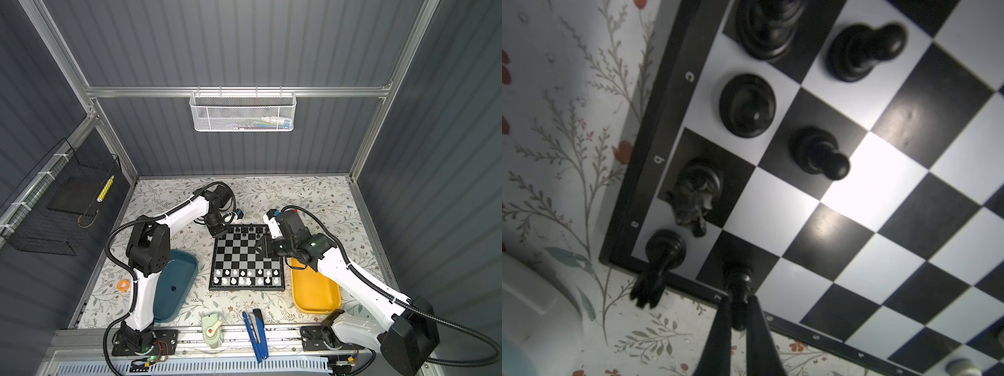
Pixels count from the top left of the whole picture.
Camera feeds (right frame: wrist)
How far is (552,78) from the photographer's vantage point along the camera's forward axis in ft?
0.274

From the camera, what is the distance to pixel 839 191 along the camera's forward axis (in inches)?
3.66

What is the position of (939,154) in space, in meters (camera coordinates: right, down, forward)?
(0.074, -0.013, 0.090)

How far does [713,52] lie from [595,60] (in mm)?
53

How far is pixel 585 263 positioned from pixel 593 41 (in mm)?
109

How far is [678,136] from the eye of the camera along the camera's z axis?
80 millimetres

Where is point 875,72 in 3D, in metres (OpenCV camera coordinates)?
(0.043, -0.038, 0.078)

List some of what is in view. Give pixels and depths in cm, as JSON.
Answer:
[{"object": "black pawn", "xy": [738, 281], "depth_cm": 9.9}]

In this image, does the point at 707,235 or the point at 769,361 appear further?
the point at 707,235

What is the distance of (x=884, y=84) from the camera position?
7.9cm

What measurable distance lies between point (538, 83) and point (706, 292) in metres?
0.118

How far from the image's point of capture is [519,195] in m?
0.100

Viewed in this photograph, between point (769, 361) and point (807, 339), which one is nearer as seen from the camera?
point (769, 361)

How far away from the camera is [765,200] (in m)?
0.092

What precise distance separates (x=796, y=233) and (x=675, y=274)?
63mm

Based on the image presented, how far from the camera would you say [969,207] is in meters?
0.100

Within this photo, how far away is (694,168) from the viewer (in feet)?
0.263

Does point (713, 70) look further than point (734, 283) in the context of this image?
No
